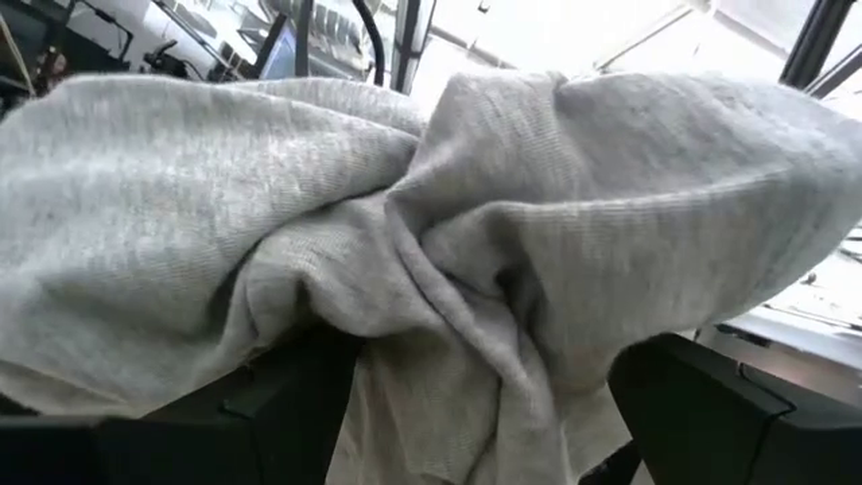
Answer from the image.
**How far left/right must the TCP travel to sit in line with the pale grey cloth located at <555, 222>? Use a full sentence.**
The arm's lateral step to align the jaws with the pale grey cloth located at <555, 222> is 0.4 inches right.

